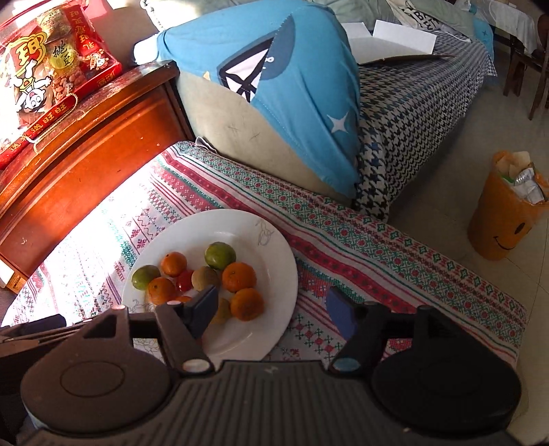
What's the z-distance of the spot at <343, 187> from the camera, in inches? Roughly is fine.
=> I'd say 11 in.
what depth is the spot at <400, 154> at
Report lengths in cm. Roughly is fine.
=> The camera is 40 cm from the spot at <400, 154>.
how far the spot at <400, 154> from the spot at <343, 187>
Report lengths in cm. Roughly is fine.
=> About 20 cm apart.
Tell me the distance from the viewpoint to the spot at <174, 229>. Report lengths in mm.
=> Roughly 307 mm from the viewpoint.
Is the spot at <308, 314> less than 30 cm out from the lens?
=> yes
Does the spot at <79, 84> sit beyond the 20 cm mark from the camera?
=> yes
